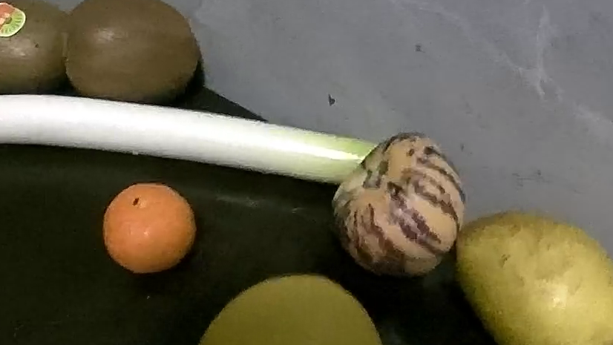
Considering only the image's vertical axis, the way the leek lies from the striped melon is up.
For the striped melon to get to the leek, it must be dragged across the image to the left.
